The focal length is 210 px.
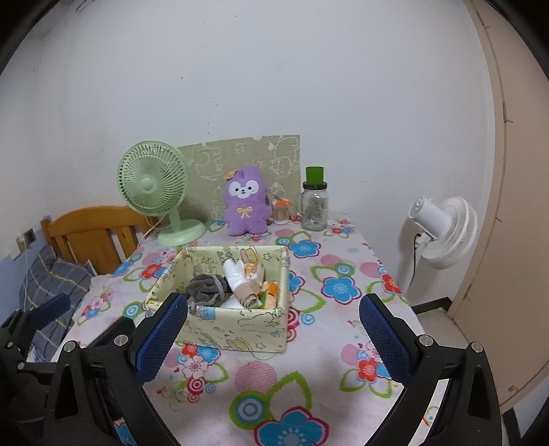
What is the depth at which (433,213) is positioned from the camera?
56.3 centimetres

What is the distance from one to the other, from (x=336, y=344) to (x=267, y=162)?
1.893ft

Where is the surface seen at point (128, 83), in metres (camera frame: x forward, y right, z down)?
(0.498, -0.545, -0.572)

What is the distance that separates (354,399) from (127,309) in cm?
44.5

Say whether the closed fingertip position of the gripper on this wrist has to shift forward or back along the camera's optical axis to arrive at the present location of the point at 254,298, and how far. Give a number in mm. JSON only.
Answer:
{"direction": "forward", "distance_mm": 148}

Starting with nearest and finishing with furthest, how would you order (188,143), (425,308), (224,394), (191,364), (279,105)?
(224,394) → (191,364) → (279,105) → (188,143) → (425,308)

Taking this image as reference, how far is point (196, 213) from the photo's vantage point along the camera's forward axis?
29.36 inches

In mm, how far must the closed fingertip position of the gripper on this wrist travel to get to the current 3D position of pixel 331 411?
199

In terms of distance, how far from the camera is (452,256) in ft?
1.671

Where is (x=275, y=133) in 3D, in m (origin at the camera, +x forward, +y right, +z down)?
(0.629, 0.007, -0.330)

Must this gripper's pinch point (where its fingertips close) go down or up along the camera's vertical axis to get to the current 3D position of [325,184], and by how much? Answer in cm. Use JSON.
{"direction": "up", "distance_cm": 17.9}

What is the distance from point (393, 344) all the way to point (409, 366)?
0.048 ft

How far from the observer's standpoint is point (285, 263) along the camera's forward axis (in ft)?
1.042

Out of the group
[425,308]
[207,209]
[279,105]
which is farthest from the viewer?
[425,308]

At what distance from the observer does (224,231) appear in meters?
0.666

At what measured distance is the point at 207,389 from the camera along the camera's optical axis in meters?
0.219

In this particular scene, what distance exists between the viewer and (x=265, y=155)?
2.171 ft

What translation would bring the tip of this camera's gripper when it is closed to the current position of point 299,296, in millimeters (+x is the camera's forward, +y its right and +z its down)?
(251, 49, 79)

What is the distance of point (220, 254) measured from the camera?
37.0 centimetres

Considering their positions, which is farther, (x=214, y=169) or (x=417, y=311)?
(x=417, y=311)

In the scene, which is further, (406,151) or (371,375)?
(406,151)

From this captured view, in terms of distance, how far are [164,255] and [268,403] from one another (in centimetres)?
48.7

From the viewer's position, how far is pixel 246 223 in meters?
0.611

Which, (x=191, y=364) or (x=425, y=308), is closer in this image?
(x=191, y=364)

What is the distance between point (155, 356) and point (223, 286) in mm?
243

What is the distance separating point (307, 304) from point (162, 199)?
17.38 inches

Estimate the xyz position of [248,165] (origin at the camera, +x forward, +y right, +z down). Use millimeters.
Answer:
(676, -82, -232)
